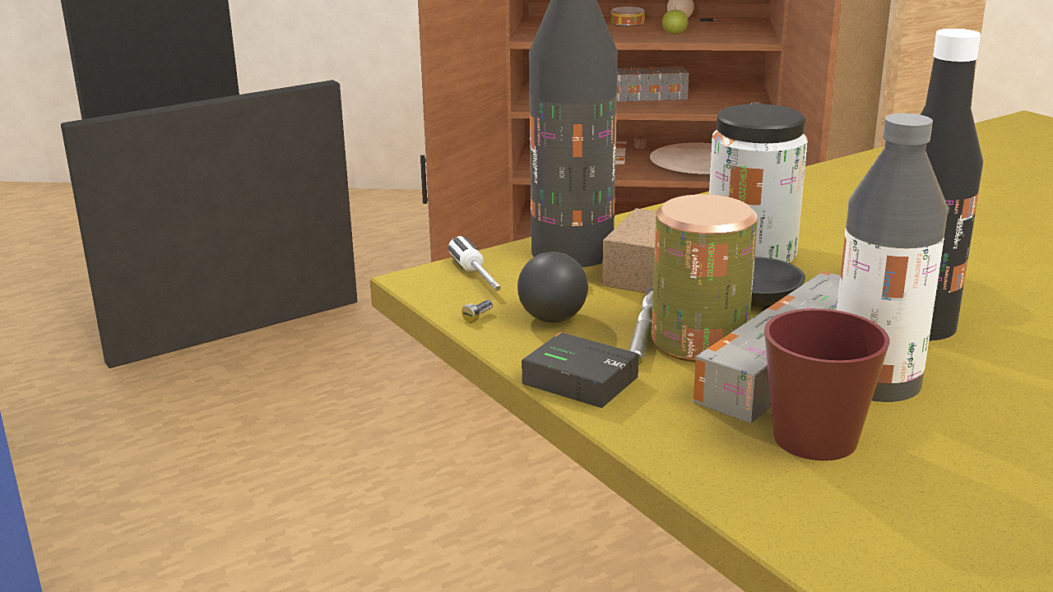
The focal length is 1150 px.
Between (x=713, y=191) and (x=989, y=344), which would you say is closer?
(x=989, y=344)

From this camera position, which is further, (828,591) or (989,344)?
(989,344)

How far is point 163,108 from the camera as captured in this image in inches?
101.96

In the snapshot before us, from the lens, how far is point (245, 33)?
3687 mm

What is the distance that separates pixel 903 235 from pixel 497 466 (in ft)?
5.35

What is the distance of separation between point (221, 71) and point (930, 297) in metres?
2.58

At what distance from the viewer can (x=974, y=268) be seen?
3.344 ft

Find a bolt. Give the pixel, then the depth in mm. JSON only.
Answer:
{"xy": [475, 310], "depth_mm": 924}

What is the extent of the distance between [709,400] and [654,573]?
50.01 inches

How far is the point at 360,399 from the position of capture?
2.57 m

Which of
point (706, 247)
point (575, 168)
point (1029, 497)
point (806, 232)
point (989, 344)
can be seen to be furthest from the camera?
point (806, 232)

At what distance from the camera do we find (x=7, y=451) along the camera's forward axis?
5.865ft

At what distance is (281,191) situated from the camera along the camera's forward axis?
9.190 ft

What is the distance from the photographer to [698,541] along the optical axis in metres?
0.69

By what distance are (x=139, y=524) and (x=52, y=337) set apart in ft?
3.01

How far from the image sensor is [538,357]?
0.83m

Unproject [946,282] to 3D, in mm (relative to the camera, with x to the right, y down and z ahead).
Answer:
(318, -10, 872)

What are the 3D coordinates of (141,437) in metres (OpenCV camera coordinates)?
(-0.813, 0.298, 2.432)
